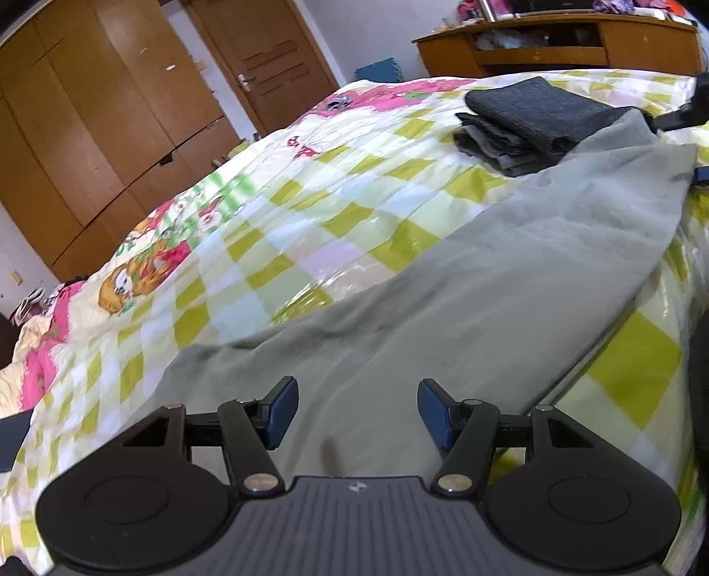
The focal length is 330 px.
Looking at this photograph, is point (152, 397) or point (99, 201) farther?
point (99, 201)

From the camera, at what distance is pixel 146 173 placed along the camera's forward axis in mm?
1737

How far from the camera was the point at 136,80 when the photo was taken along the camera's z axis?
1.41 m

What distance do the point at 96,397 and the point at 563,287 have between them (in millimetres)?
537

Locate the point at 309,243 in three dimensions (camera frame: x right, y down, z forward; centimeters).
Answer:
(-5.7, -7.5, 38.1)

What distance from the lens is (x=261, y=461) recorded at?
0.222ft

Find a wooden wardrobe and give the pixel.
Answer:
[89,133]

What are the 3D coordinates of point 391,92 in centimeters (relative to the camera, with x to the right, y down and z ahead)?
(10.8, -70.0, 91.2)

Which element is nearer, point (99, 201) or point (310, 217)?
point (310, 217)

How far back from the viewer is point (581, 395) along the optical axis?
0.423 ft

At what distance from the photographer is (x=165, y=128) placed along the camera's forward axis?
5.524 ft

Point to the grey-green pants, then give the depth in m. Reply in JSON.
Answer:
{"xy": [488, 275], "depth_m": 0.218}

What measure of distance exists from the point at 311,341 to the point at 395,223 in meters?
0.17

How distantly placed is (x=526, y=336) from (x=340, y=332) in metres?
0.13

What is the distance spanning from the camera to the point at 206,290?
0.41m

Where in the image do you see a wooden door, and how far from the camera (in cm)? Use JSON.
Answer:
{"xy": [266, 58], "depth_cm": 220.7}

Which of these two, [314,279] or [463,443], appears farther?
[314,279]

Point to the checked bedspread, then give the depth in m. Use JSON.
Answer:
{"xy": [310, 200], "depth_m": 0.472}

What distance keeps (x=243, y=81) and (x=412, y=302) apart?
2947 millimetres

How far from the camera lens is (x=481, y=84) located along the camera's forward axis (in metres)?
0.68

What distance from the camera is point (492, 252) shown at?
234 mm
